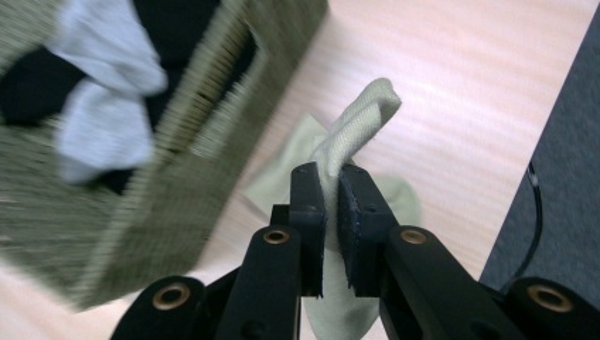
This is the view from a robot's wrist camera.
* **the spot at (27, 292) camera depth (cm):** 27.5
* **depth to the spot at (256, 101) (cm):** 21.6
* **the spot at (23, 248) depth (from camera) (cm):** 16.3
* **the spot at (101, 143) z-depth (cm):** 25.1
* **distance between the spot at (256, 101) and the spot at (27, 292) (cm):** 27.3
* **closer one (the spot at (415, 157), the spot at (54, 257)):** spot at (54, 257)
